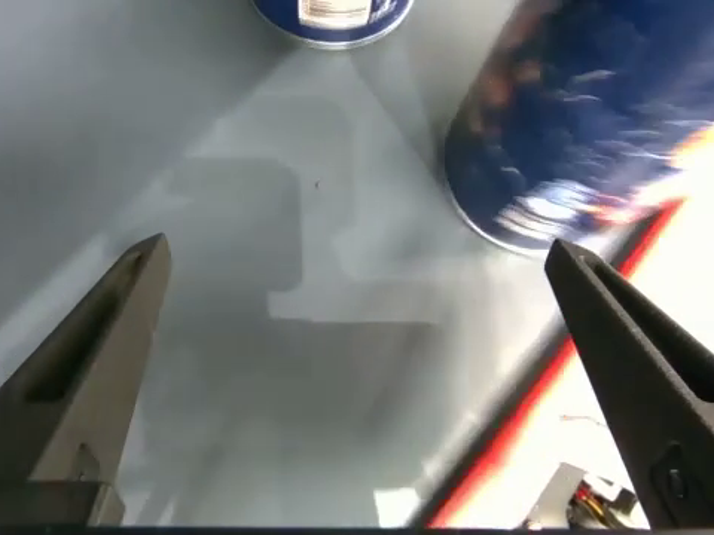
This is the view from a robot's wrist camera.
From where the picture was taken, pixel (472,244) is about 18cm away.
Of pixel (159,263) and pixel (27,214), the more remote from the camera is pixel (27,214).
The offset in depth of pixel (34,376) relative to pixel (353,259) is -10cm.
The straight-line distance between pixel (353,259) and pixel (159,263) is 7cm.
